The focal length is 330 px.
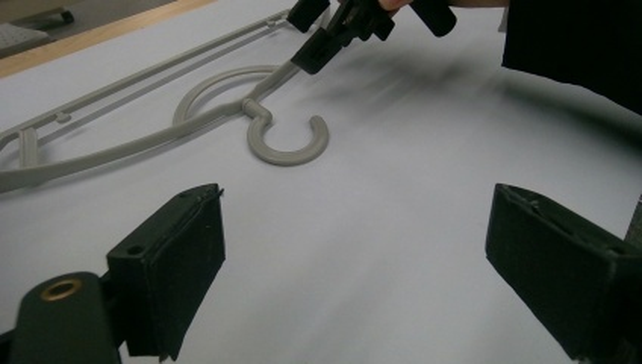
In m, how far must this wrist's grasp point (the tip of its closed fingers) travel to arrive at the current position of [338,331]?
0.09

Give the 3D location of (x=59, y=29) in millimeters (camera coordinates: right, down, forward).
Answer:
(-1288, -750, 1606)

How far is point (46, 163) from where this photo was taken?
25.0cm

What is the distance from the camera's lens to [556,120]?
0.28 meters

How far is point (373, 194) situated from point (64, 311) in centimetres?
19.2

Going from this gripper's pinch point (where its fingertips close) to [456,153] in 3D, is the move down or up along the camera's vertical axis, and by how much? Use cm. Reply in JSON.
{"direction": "up", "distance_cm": 2.9}

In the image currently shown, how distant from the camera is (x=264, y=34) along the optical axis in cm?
38.2

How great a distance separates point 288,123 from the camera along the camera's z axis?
280 mm

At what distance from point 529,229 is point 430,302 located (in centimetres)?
11.7

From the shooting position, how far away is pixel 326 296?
7.25 inches

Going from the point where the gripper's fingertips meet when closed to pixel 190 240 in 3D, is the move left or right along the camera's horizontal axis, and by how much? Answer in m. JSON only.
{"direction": "left", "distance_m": 0.040}

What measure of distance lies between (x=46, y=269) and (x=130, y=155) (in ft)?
0.30

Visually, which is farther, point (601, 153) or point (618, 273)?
point (601, 153)

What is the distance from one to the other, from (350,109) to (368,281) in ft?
0.52

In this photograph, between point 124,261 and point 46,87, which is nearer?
point 124,261

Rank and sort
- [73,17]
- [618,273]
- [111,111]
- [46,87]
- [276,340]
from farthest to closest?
[73,17] → [46,87] → [111,111] → [276,340] → [618,273]

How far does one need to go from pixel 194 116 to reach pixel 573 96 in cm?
34.7

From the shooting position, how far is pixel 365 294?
18.5 centimetres

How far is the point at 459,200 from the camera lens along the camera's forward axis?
227 millimetres

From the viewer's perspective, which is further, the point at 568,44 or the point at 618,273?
the point at 568,44

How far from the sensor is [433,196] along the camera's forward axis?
9.04 inches

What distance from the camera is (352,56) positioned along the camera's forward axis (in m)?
0.35

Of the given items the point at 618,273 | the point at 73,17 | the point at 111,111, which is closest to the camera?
the point at 618,273

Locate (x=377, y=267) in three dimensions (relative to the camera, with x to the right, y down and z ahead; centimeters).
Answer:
(3.3, 5.1, 19.5)

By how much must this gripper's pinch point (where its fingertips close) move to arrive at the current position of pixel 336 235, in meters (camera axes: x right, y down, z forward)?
(0.000, 0.027, 0.096)

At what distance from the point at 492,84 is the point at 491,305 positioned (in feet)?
0.74

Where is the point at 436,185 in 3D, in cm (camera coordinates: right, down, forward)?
(8.3, 0.3, 23.6)
